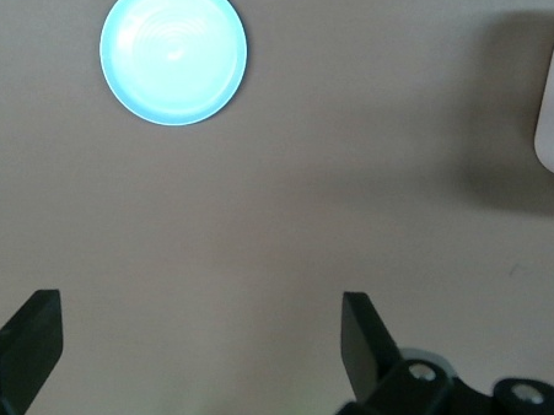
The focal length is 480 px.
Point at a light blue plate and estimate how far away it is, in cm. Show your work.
Position in the image: (173, 38)
Edge pixels: (100, 50), (246, 50)
Apparent size = 246 − 100 = 146 px
True size ≈ 18.5 cm
Distance from the camera = focal length × true size ÷ apparent size = 480 × 18.5 ÷ 146 = 60.8 cm
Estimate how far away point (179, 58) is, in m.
0.61
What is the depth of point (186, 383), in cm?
69.1
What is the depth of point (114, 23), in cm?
59.9
